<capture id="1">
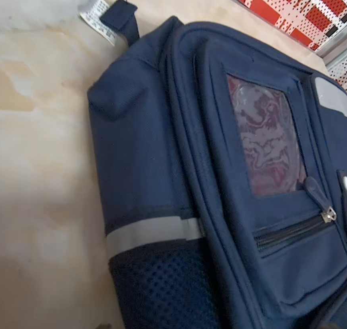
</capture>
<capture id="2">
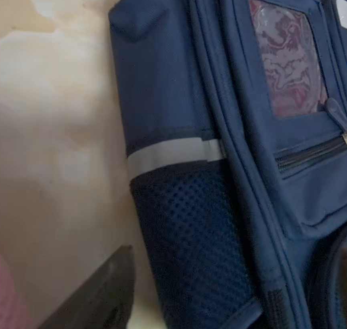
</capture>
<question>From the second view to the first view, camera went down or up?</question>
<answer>up</answer>
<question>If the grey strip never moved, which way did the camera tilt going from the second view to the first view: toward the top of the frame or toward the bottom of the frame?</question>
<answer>toward the top of the frame</answer>
